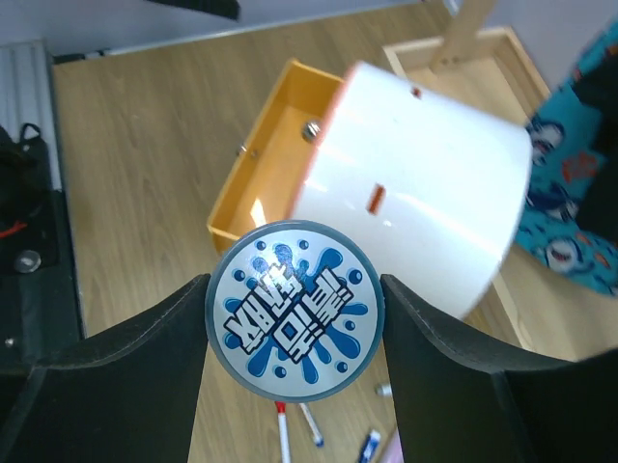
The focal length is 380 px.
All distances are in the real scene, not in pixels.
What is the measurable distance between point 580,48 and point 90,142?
0.722 meters

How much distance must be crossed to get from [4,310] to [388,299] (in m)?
0.530

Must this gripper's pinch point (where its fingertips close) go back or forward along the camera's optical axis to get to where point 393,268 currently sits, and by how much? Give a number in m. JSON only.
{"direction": "forward", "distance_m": 0.151}

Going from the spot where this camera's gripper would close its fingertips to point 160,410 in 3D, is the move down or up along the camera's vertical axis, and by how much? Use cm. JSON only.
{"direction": "down", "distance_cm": 2.4}

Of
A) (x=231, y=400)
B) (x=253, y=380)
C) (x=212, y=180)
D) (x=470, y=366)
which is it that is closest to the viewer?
(x=470, y=366)

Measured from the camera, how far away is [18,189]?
1.497 feet

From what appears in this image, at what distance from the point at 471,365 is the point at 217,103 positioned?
0.608 m

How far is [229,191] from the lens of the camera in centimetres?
37.4

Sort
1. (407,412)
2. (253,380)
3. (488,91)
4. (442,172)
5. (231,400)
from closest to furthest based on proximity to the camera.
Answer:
(407,412) → (253,380) → (442,172) → (231,400) → (488,91)

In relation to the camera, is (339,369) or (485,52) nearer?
(339,369)

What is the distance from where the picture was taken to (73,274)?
19.28 inches

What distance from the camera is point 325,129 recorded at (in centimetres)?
29.8

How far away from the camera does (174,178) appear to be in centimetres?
54.8

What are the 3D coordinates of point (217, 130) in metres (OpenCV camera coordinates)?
(-0.144, -0.158, 0.582)

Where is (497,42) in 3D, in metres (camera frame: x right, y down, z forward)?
(0.321, -0.329, 0.647)

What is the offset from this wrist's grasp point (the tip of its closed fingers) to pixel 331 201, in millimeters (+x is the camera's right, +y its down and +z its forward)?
(21, -45, 143)

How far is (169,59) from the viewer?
62.3 cm

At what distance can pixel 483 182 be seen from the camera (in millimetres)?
293

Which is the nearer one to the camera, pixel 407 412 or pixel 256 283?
pixel 407 412

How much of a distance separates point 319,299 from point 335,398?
0.379 metres

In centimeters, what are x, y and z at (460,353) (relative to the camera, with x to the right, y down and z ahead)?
(2.9, 2.3, 7.3)

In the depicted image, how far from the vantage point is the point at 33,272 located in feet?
1.577

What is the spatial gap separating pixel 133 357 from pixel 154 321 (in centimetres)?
1.8

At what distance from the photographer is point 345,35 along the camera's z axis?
0.672 m

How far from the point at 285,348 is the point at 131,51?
2.190 ft

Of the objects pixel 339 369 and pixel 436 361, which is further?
pixel 339 369

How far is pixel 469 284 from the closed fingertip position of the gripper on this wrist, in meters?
0.198
